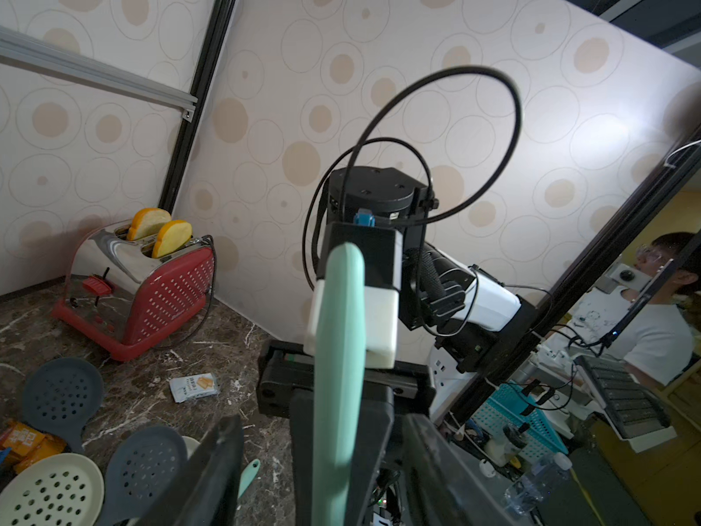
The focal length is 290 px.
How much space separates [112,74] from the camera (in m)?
0.494

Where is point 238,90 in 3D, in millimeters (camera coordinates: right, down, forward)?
(-291, -416, 734)

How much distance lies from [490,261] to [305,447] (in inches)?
28.39

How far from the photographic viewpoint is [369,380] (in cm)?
16.5

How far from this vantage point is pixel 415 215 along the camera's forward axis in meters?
0.206

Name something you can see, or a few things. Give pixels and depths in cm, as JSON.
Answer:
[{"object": "red toaster", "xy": [159, 291], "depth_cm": 51.9}, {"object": "teal handle", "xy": [336, 364], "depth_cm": 7.3}]

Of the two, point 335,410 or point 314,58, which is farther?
point 314,58

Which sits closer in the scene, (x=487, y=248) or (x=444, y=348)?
(x=444, y=348)

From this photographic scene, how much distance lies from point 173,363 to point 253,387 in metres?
0.177

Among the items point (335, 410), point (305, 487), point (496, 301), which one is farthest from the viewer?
point (496, 301)

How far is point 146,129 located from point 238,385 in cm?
60.4

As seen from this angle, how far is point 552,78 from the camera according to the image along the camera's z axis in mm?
644

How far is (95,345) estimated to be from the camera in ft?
1.719

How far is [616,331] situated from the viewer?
687 millimetres

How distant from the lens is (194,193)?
2.719 feet

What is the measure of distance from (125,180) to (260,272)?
403 mm

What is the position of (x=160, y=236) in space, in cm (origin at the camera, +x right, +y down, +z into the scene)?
(-37.6, -4.9, 54.7)

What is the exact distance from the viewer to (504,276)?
29.95 inches
